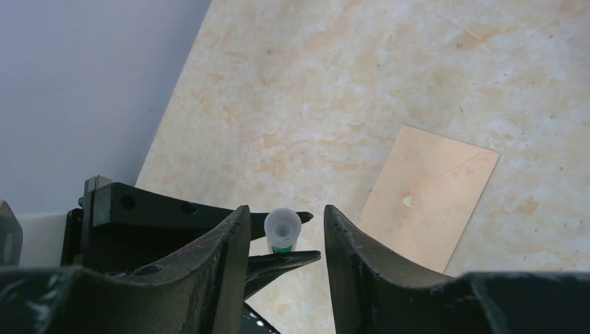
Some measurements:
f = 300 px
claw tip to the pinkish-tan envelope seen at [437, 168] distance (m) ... 0.27
